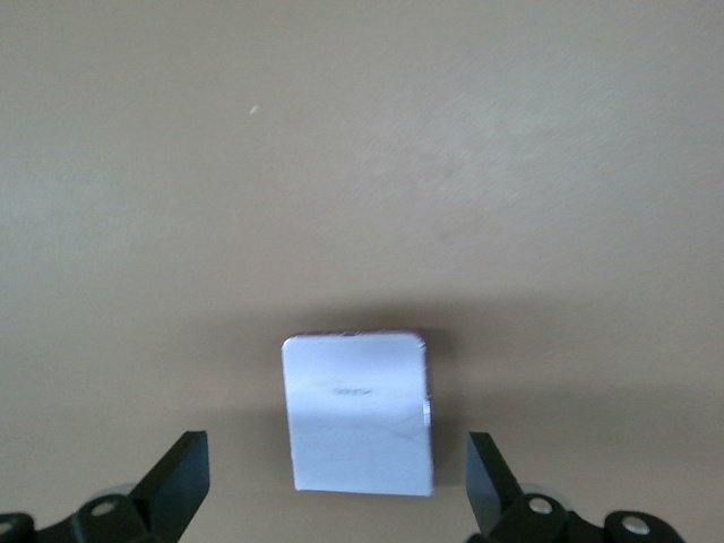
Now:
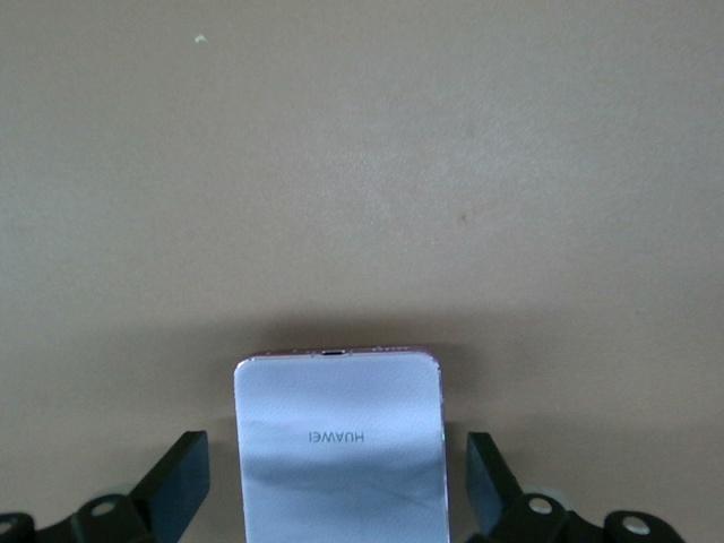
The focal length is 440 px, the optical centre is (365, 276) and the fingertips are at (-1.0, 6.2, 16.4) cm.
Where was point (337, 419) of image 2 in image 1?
[352, 380]
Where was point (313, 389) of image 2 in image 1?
[336, 359]
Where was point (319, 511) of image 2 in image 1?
[341, 442]
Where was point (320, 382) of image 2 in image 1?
[340, 355]
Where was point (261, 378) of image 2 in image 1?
[300, 351]
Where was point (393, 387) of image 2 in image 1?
[390, 358]
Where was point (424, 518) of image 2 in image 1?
[413, 449]
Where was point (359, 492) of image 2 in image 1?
[368, 429]
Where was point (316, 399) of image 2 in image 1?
[337, 366]
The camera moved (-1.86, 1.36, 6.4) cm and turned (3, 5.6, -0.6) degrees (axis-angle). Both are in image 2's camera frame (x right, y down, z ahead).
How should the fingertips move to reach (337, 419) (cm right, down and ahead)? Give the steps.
Match in image 1: (352, 380)
Lens distortion: small
With the camera's turn undone = (352, 380) rotated by (-3, -5.6, 0.6) degrees = (307, 405)
Parallax in x = 307 - 337 = -30 px
Pixels from centre = 307 - 365 = -58 px
Depth = (focal length × move right - pixels from centre × move ahead) / parallax = (440 × (-1.86) - (-58) × 6.4) / (-30) = (-818.4 - (-371.2)) / (-30) = -447.2 / (-30) = 14.9 cm
Right of the camera = (x - centre x) × depth / focal length = (337 - 365) × 14.9 / 440 = -0.9 cm
Down from the camera = (y - centre y) × depth / focal length = (419 - 276) × 14.9 / 440 = 4.8 cm
From the fingertips = (right, down, depth) - fingertips = (-0.9, 4.8, 14.9) - (-1.0, 6.2, 16.4) = (0.1, -1.4, -1.5) cm
Between the fingers? maybe
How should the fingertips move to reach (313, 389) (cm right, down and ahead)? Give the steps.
Match in image 1: (336, 359)
Lens distortion: small
With the camera's turn undone = (336, 359) rotated by (-3, -5.6, 0.6) degrees = (291, 384)
Parallax in x = 291 - 313 = -22 px
Pixels from centre = 291 - 365 = -74 px
Depth = (focal length × move right - pixels from centre × move ahead) / parallax = (440 × (-1.86) - (-74) × 6.4) / (-22) = (-818.4 - (-473.6)) / (-22) = -344.8 / (-22) = 15.7 cm
Right of the camera = (x - centre x) × depth / focal length = (313 - 365) × 15.7 / 440 = -1.9 cm
Down from the camera = (y - centre y) × depth / focal length = (389 - 276) × 15.7 / 440 = 4.0 cm
From the fingertips = (right, down, depth) - fingertips = (-1.9, 4.0, 15.7) - (-1.0, 6.2, 16.4) = (-0.9, -2.2, -0.7) cm
Between the fingers? no
